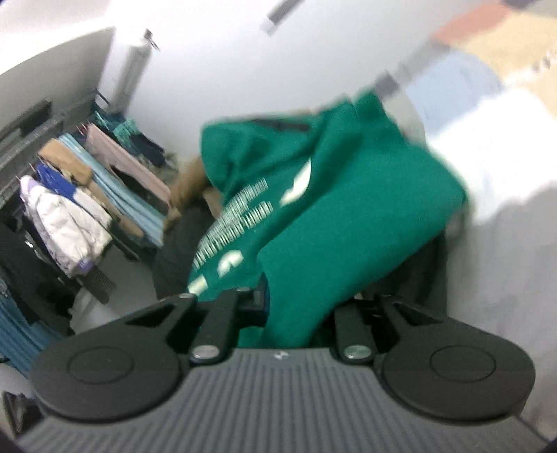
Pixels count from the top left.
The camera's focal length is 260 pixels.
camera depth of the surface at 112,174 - 5 ft
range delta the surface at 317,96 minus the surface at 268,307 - 5 ft
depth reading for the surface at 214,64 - 5 ft
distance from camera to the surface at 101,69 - 5 ft
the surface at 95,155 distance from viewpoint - 5 ft
